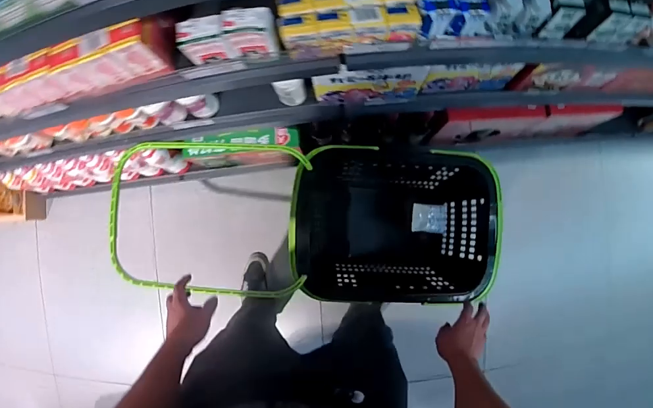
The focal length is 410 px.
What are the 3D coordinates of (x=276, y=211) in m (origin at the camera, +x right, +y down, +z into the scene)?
(-0.166, 0.023, 1.341)

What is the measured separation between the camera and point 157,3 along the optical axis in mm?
398

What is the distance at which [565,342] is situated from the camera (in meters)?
1.281

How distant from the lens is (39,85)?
1.713ft

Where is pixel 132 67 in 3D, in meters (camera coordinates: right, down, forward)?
(-0.295, -0.216, 0.554)

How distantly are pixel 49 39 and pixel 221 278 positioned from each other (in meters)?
1.038

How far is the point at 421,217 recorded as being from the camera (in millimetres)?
1139

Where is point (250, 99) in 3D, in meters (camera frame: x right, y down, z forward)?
(-0.175, -0.249, 0.931)

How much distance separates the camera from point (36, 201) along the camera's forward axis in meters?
1.275

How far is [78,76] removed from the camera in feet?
1.765

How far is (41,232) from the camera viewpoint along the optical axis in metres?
1.356

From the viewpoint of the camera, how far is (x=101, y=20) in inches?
15.49

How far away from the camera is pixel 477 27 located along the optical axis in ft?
1.827
